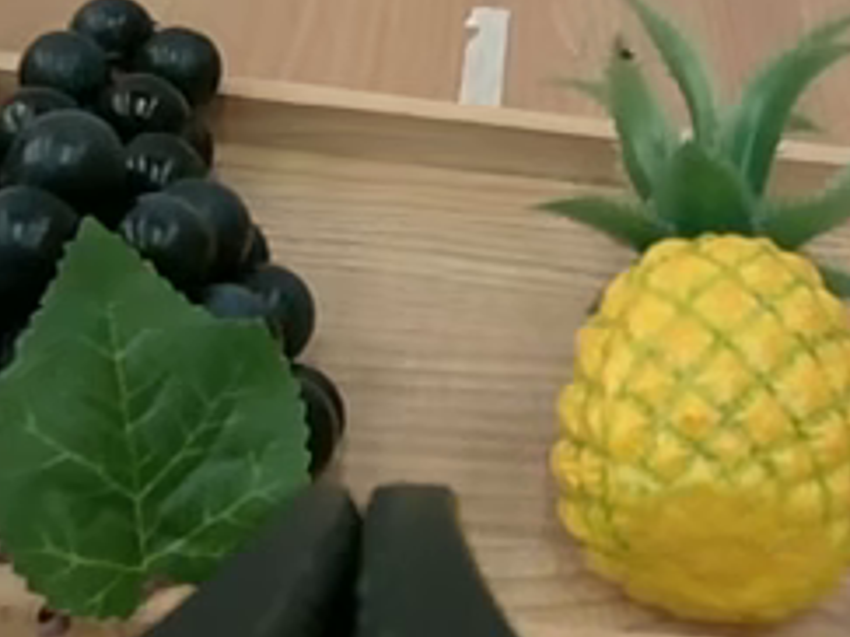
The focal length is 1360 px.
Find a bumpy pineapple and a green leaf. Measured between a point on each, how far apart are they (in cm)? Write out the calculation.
Bumpy pineapple: pixel (715, 460), depth ~ 21.5 cm
Green leaf: pixel (141, 432), depth ~ 22.1 cm
Gap across the image ~ 9.3 cm
Depth gap = 22.1 - 21.5 = 0.6 cm
Straight-line distance = sqrt(gap across the image**2 + depth gap**2) = sqrt(9.3**2 + 0.6**2) = 9.3 cm
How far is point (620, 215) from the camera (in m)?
0.276
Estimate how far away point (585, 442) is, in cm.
22.9
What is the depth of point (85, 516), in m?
0.212
